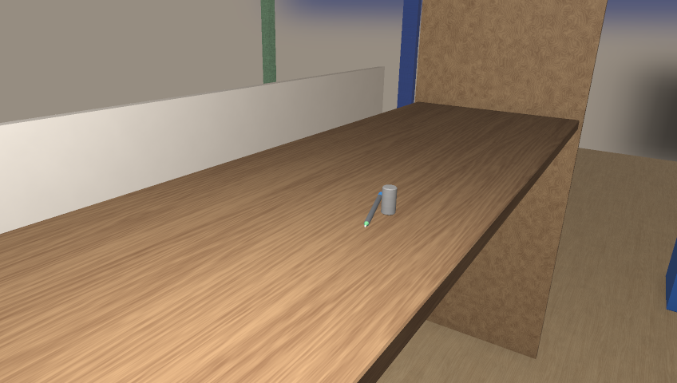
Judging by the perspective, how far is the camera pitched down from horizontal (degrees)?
20
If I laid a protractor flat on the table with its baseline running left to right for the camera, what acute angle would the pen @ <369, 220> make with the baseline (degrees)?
76
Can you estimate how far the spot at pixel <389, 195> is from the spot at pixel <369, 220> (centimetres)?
5.4
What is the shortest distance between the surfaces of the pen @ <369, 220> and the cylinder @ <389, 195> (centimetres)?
0.7
